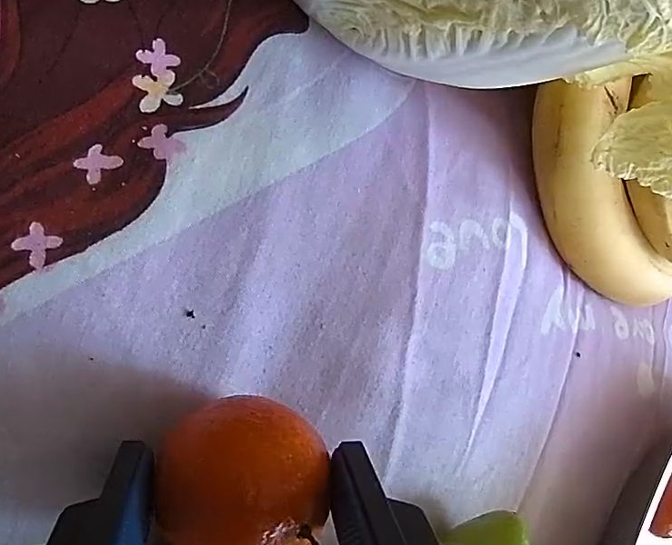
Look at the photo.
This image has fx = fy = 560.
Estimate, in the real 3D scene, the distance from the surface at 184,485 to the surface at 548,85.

As the crow flies, the surface at 184,485 to the surface at 548,85 is 0.164 m.

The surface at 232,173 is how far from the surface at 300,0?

Between the surface at 300,0 and the surface at 232,173, the distance is 0.057 m.

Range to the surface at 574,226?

The estimated depth of the surface at 574,226 from the camera is 0.191 m.

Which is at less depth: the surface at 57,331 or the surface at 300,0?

Between the surface at 57,331 and the surface at 300,0, the one that comes first in depth is the surface at 57,331.

